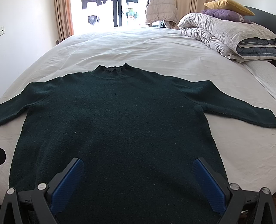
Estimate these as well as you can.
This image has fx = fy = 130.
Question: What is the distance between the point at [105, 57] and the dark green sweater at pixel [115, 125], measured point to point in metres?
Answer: 0.41

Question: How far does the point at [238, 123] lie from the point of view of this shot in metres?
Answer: 0.29

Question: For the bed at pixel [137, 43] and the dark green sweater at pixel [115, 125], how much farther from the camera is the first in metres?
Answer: 0.48

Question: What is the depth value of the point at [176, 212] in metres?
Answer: 0.15

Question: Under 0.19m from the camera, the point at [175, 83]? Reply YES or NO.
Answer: NO

